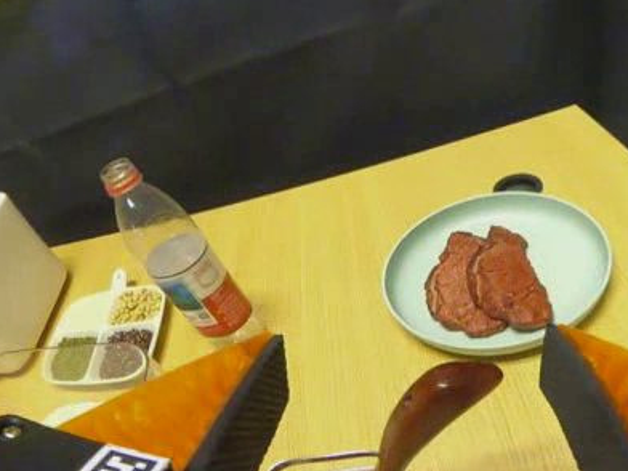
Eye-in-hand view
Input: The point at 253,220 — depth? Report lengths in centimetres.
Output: 66.3 centimetres
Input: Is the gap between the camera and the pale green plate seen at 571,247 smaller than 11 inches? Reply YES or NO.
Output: NO
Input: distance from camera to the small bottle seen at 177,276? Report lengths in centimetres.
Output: 41.8 centimetres
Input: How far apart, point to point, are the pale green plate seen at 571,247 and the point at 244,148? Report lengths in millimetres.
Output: 507 millimetres
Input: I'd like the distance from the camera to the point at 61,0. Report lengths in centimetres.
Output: 62.4 centimetres
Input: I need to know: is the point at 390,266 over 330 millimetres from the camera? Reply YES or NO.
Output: YES
